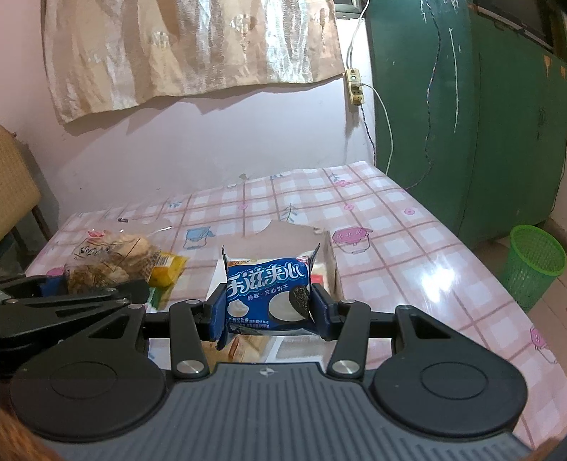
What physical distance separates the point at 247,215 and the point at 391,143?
2.568 feet

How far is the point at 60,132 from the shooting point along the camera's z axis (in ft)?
2.558

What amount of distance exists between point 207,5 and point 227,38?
6.39 inches

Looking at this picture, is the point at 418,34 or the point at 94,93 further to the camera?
the point at 94,93

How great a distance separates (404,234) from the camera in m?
0.376

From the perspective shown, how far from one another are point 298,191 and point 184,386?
50.3cm

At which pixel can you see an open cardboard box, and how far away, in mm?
(329,259), 320 mm

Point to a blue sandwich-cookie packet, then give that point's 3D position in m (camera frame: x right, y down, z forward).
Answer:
[267, 291], at (-0.008, 0.029, 0.123)

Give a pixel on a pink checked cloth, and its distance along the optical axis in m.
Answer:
(392,227), 0.396 m

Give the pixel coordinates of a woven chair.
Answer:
(12, 185)

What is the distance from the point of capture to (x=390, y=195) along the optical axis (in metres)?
0.475

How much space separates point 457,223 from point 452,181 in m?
0.135

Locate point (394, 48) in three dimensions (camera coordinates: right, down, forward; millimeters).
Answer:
(407, -651, 718)

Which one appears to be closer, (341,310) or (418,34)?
(341,310)

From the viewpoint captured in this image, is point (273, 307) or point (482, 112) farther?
point (482, 112)

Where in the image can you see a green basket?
(535, 263)

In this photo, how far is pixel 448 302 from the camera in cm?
26.0

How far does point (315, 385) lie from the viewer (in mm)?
52

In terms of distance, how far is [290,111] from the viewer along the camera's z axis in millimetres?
992

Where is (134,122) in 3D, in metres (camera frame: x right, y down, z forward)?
(-0.595, -0.430, 0.870)

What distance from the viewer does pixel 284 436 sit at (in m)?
0.037

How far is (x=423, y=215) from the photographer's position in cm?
40.8

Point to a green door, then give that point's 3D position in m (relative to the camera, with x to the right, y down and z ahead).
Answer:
(463,123), at (0.494, -0.287, 0.552)
